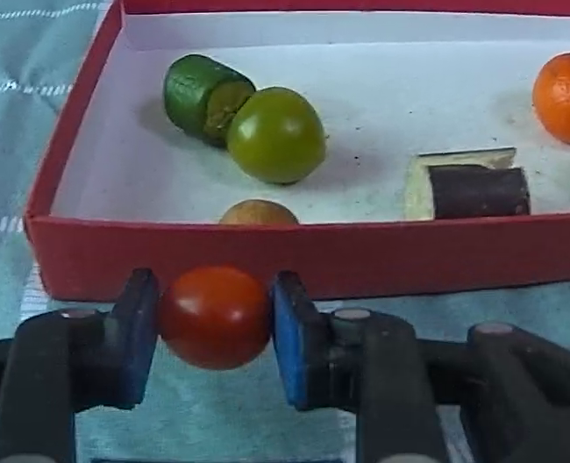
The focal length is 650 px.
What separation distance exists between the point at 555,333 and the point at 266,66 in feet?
0.639

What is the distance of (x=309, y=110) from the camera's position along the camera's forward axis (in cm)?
23.4

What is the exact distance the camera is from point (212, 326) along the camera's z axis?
133 mm

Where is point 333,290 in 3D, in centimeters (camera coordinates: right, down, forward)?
(1.5, 1.8, 20.1)

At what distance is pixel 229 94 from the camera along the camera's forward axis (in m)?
0.247

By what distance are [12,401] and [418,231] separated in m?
0.132

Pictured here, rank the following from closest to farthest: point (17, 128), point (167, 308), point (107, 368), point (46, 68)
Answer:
point (107, 368) < point (167, 308) < point (17, 128) < point (46, 68)

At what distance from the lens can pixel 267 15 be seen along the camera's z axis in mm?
328

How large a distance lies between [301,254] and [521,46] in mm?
227

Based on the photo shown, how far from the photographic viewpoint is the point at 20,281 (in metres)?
0.203

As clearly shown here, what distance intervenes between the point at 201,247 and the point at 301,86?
143 mm

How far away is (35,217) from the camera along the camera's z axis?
0.591ft

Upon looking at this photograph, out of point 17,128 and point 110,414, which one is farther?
point 17,128

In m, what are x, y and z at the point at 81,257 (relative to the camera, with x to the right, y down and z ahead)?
(-0.059, 0.008, 0.185)

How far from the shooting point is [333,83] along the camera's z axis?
30.6 centimetres

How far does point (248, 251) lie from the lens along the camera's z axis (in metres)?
0.185

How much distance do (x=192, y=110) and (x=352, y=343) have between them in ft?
0.536

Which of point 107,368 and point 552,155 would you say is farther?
point 552,155

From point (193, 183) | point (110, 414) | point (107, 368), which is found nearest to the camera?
point (107, 368)

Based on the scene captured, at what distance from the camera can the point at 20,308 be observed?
19.5cm

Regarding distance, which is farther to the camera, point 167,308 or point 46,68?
point 46,68

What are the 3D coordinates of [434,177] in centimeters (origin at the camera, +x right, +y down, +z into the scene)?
(4.5, -1.5, 19.5)

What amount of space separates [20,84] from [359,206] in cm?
18.6
